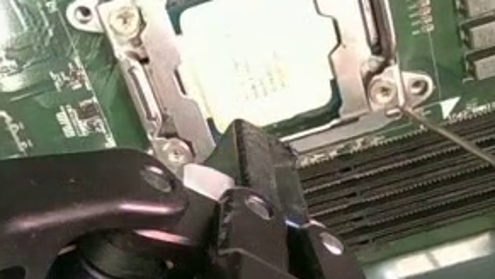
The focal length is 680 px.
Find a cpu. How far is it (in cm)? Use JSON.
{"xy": [256, 50], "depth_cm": 20.8}
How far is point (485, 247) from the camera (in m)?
0.249
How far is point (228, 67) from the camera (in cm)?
21.1
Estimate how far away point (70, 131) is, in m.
0.230
